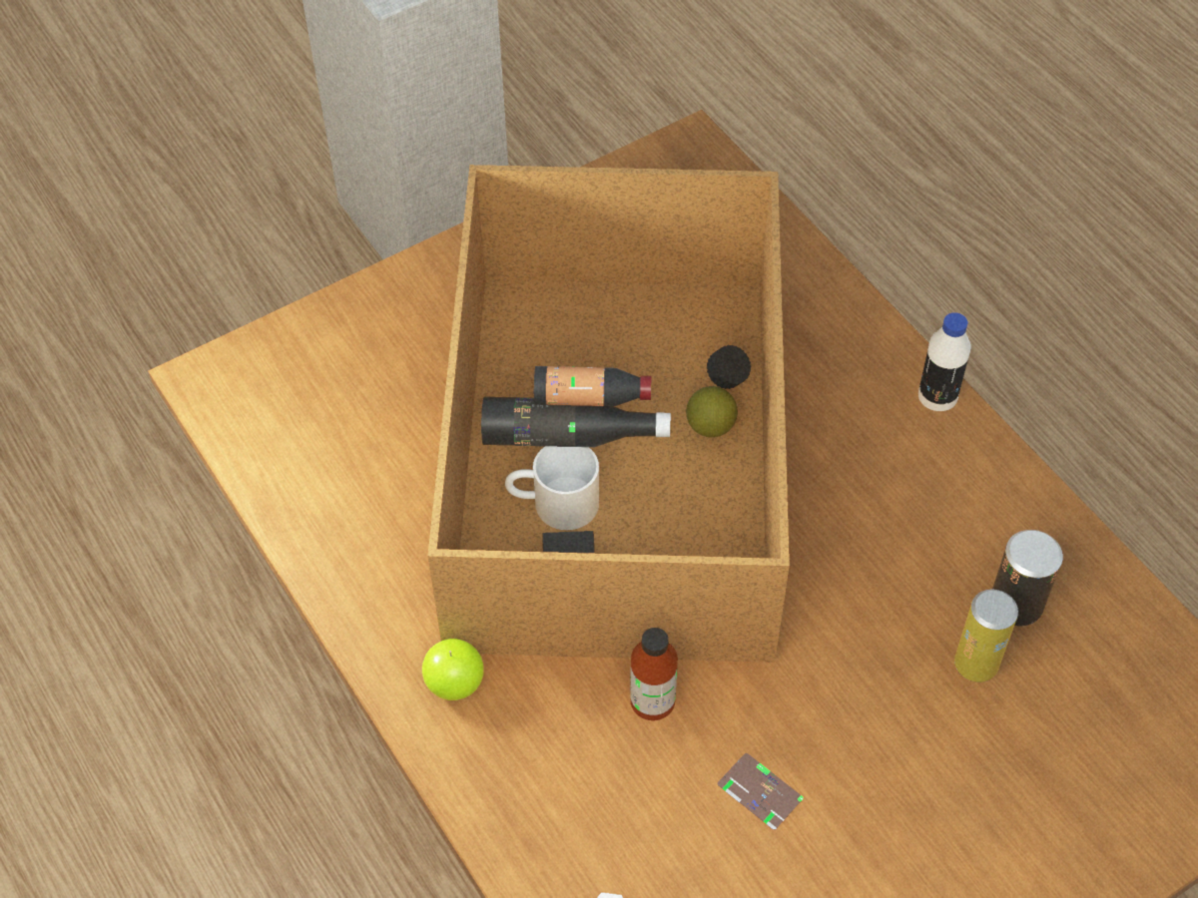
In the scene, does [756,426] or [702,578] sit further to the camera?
[756,426]

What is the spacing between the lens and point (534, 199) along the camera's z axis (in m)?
2.395

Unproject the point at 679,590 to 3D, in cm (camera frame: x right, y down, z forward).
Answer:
(9.1, 16.0, 205.2)

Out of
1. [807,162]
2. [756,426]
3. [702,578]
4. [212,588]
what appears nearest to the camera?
[702,578]

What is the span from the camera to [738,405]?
240.1cm

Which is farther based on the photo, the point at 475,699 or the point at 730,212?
the point at 730,212

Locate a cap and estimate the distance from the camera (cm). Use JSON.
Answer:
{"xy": [728, 366], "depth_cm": 233.2}

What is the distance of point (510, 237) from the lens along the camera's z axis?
8.067 ft

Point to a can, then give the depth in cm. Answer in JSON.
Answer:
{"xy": [1029, 573], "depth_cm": 211.1}

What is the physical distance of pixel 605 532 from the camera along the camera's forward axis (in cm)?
228.7

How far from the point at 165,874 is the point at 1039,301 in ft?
6.470

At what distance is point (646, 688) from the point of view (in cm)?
207.5

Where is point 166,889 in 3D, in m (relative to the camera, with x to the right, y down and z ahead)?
(-0.692, 0.705, 2.902)

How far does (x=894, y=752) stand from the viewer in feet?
6.925

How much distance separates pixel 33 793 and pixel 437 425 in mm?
1121

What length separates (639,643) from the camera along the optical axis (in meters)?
2.074

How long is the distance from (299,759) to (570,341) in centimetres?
98.8

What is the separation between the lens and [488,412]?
7.296ft

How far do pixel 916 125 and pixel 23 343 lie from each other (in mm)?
1902
